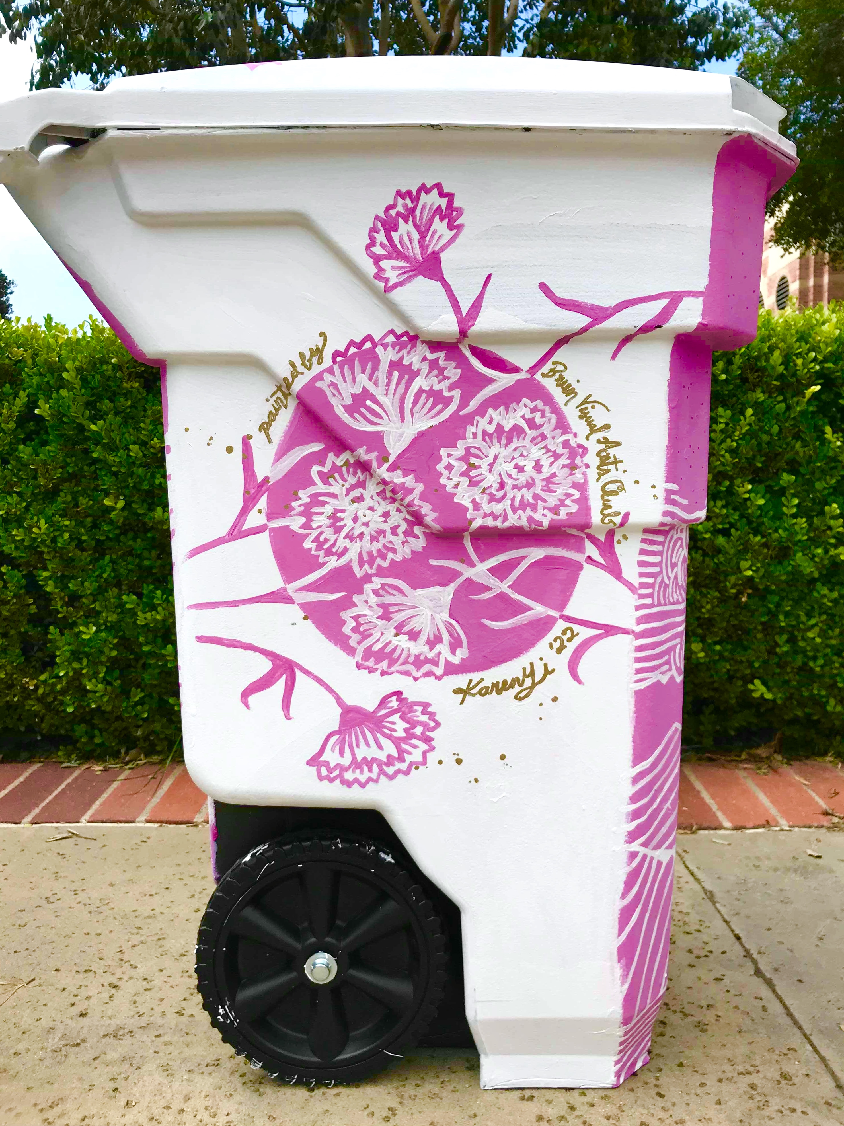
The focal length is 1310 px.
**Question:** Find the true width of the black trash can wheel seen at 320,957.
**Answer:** around 0.26 m

